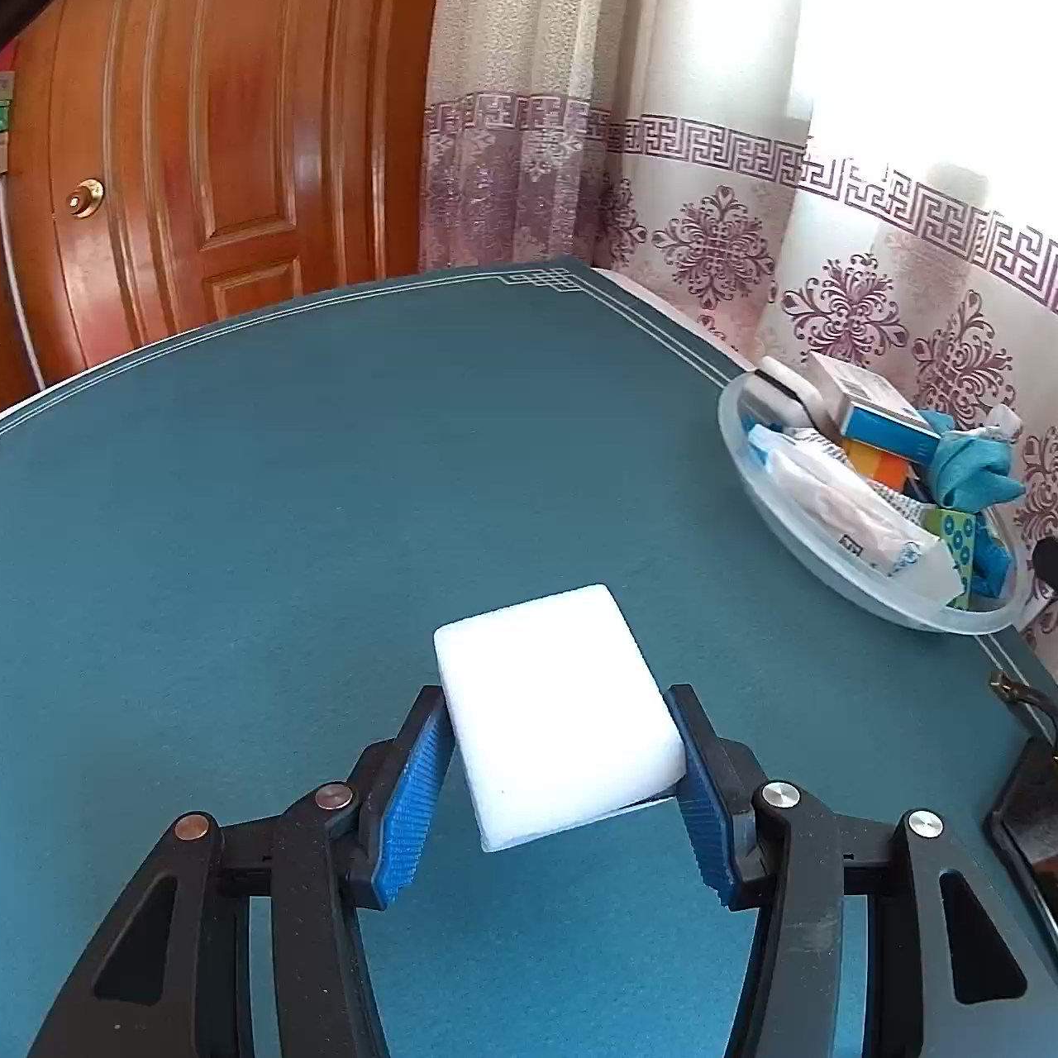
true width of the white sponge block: 0.04 meters
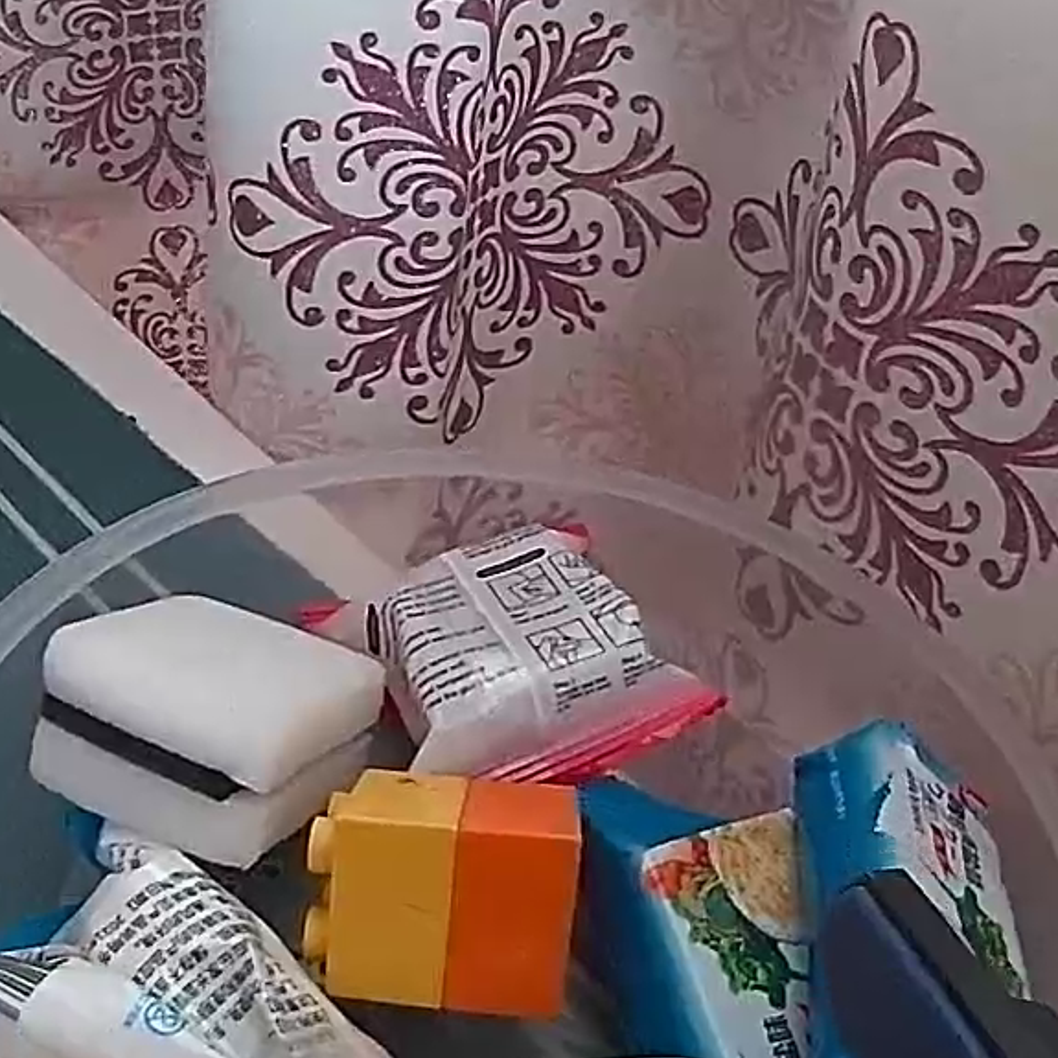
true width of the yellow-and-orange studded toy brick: 0.04 meters
